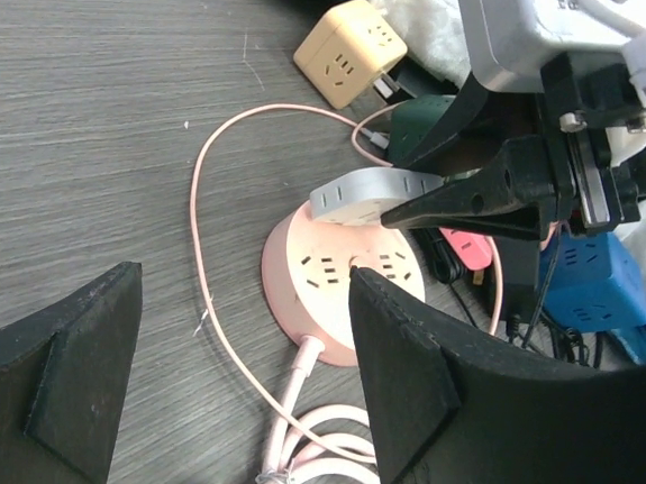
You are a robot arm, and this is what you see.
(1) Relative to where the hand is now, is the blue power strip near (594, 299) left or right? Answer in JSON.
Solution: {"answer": "right"}
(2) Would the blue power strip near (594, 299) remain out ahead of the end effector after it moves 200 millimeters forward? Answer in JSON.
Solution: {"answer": false}
